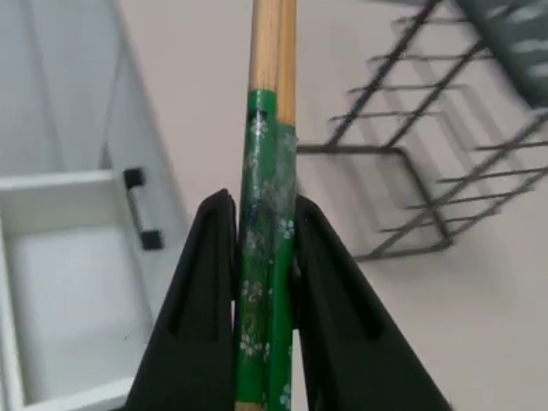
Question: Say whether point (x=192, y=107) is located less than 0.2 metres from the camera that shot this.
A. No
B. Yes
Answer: A. No

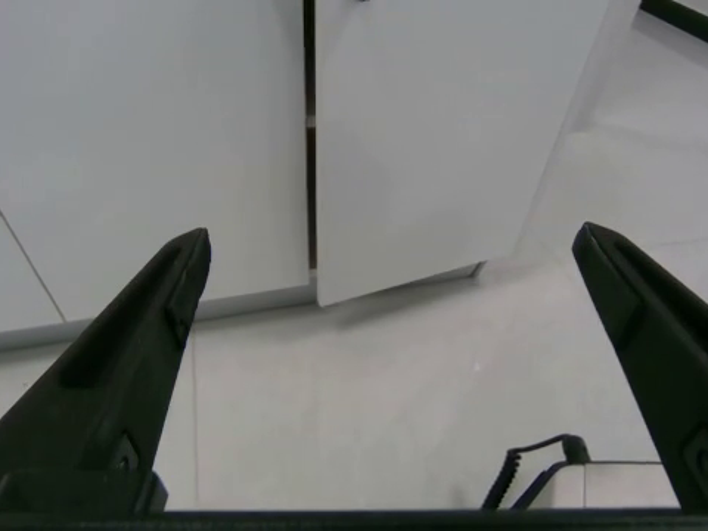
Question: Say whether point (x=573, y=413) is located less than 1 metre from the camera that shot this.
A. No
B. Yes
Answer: B. Yes

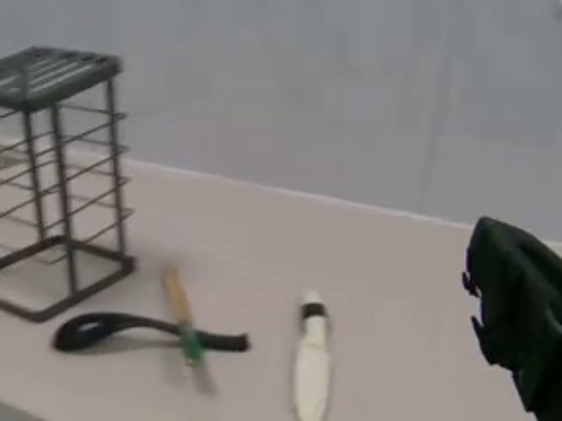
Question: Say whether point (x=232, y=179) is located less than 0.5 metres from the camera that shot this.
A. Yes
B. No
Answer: B. No

